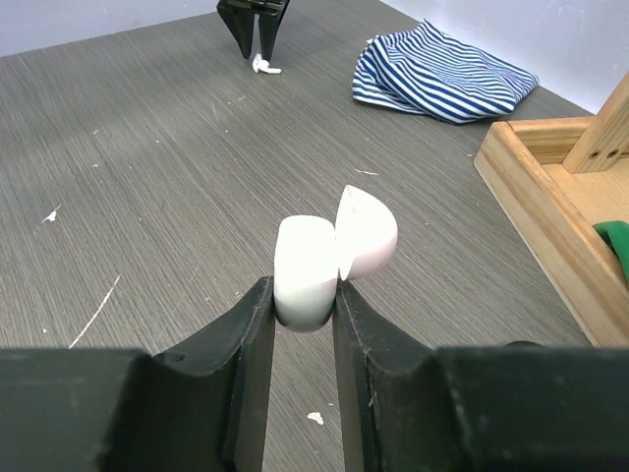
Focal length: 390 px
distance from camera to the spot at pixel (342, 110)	45.8 cm
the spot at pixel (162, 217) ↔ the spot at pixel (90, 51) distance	33.6 cm
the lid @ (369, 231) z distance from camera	12.0 cm
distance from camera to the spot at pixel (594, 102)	51.3 cm
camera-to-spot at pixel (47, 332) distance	26.7 cm
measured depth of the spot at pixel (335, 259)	12.3 cm
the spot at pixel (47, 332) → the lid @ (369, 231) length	25.9 cm
